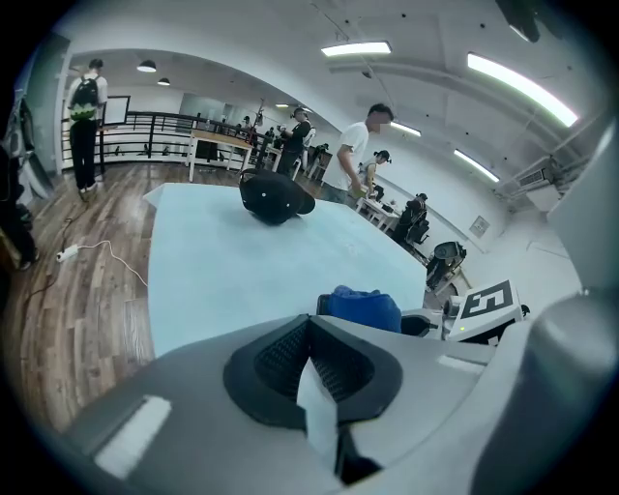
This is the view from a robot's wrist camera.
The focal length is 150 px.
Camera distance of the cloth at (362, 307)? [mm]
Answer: about 179 mm
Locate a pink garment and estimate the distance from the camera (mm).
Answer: The camera can't see the pink garment from here.
